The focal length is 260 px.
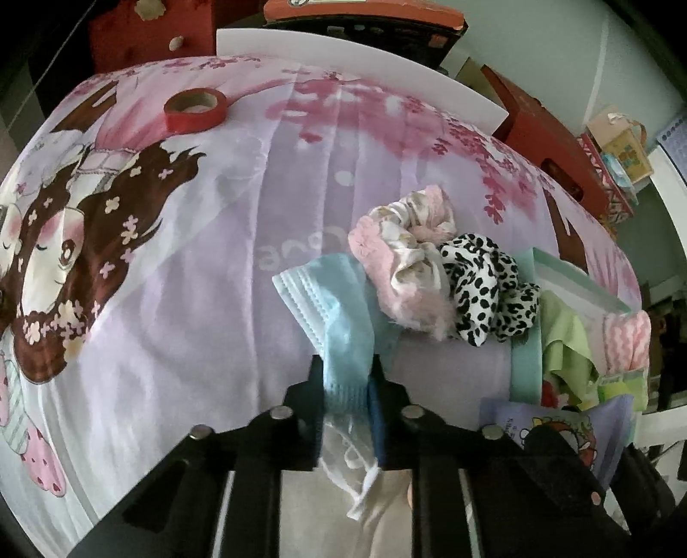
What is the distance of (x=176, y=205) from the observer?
0.127 metres

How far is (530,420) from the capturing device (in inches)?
4.08

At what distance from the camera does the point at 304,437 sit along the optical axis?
0.072 meters

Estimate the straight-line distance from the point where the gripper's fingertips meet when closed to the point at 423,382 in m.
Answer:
0.046

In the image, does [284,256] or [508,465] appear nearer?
[508,465]

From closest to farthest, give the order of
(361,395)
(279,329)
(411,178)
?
1. (361,395)
2. (279,329)
3. (411,178)

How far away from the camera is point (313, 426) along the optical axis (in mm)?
74

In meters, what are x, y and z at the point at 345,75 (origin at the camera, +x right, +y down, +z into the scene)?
(0.003, -0.247, 0.221)

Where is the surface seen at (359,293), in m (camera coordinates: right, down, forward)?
(0.007, -0.001, 0.111)

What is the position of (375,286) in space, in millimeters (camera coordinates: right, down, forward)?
(15, -4, 116)

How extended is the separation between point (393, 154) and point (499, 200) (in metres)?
0.111

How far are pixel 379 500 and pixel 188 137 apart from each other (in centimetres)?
26.5

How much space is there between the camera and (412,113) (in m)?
0.218

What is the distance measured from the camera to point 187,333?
0.110 m

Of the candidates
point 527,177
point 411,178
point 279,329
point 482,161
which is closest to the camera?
point 279,329

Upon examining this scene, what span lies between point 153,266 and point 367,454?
0.143 m

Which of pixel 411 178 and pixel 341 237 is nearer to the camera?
pixel 341 237

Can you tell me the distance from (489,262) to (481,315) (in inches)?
0.96

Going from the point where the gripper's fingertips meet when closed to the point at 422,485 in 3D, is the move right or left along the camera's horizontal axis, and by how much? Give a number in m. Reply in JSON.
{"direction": "right", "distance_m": 0.019}

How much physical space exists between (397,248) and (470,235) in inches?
1.97

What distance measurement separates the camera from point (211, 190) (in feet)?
0.446

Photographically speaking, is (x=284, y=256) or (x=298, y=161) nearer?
(x=284, y=256)

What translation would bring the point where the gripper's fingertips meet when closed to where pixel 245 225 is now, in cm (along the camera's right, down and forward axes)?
(-5.3, -7.3, 0.4)

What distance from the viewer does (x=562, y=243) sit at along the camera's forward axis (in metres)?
0.222

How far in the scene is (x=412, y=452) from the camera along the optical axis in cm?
6.6

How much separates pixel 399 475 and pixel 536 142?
48.3cm

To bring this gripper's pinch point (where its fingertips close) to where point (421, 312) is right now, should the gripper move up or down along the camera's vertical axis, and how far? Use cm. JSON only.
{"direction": "up", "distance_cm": 2.8}
